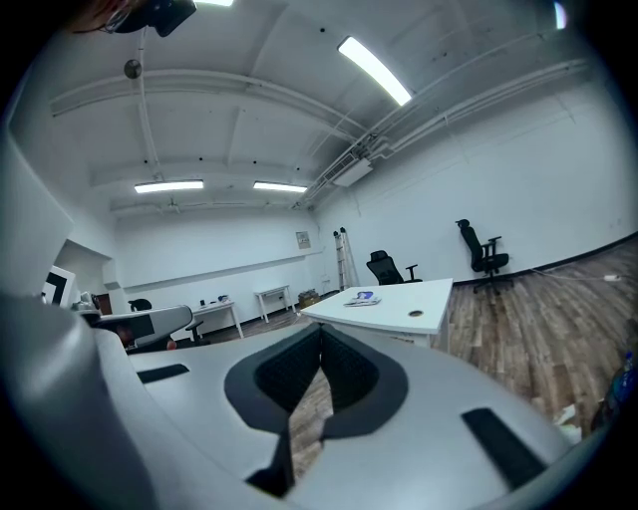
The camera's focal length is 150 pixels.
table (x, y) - (404,296)
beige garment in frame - false
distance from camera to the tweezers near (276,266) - no tweezers in this image
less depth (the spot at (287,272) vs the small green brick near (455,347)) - not visible
